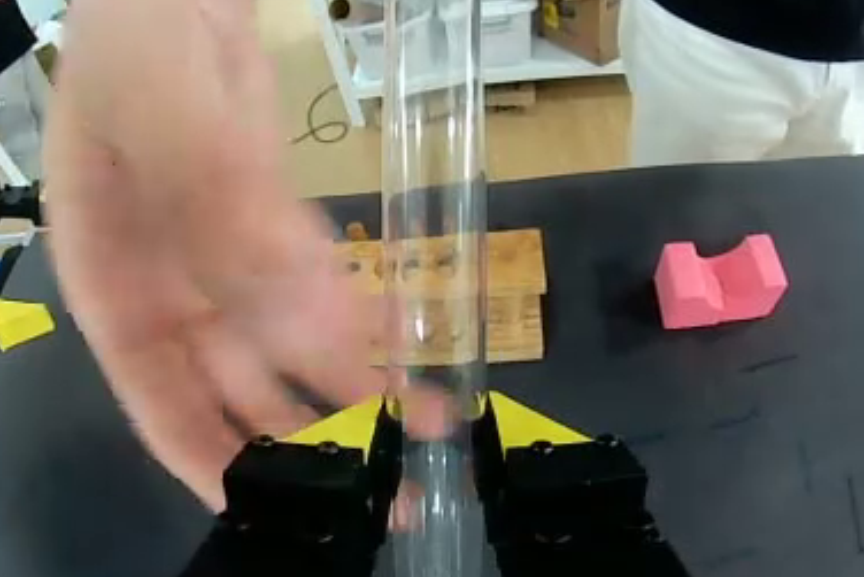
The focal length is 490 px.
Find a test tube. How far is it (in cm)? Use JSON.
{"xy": [430, 10], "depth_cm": 10.2}
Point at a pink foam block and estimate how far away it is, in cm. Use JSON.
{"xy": [734, 286], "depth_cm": 27.3}
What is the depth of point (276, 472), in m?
0.07
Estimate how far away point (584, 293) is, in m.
0.32
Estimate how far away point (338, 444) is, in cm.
8.2
